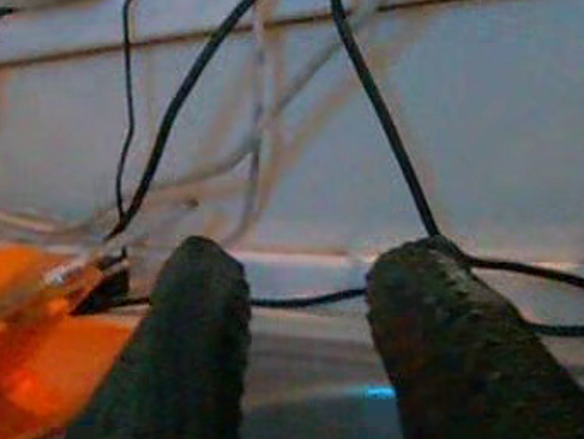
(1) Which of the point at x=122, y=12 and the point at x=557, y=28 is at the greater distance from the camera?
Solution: point at x=122, y=12
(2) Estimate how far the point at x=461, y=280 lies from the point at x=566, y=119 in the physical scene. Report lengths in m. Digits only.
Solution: 0.316
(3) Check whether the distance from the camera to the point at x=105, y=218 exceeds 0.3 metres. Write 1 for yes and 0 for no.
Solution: 1
